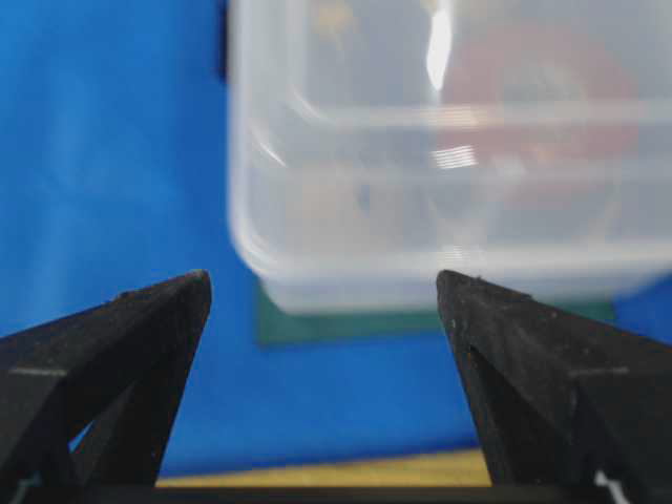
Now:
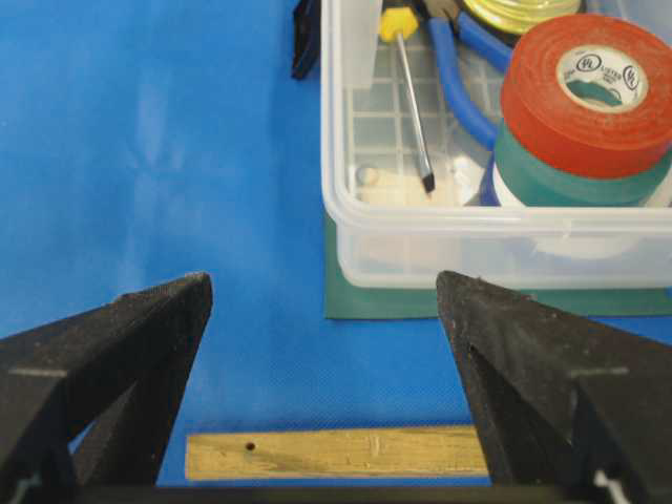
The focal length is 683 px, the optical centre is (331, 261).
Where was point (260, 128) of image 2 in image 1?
[181, 140]
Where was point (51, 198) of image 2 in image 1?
out of view
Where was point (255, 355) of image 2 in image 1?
[188, 397]
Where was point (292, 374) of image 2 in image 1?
[227, 415]
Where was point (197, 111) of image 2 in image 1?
[112, 123]
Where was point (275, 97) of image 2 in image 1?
[195, 103]
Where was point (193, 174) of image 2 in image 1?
[111, 197]
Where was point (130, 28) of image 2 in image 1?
[31, 27]
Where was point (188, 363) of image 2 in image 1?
on the gripper
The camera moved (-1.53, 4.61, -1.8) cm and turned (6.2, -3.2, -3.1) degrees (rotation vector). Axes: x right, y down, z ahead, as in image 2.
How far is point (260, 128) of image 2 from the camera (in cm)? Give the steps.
In image 1: (181, 140)
Lens distortion: small
Corrected for the turn = (181, 140) rotated by (-6.2, 3.2, 3.1) degrees = (227, 209)
Disparity in y = 209 - 128 = 81 px
Pixels from centre = 209 - 261 = -52 px
Depth = (focal length · move down - pixels from centre · move ahead) / disparity = (683 · 4.61 - (-52) · (-1.8)) / 81 = (3148.63 - 93.6) / 81 = 3055.03 / 81 = 37.7 cm
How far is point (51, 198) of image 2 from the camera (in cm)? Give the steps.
In image 1: out of view, so can't triangulate
Depth by eye ≈ 35.7 cm
